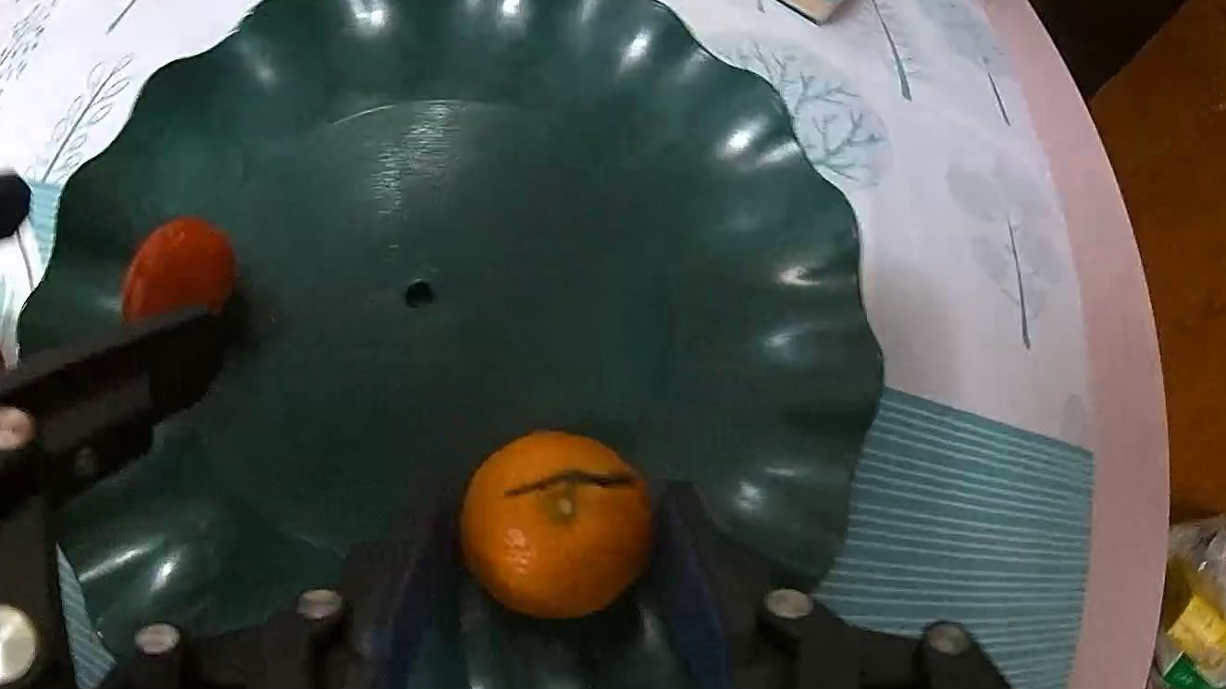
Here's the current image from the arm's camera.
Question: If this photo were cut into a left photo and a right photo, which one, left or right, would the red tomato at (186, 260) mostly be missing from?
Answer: Right.

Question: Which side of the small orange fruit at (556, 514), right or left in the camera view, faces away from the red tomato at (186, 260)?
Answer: Right.

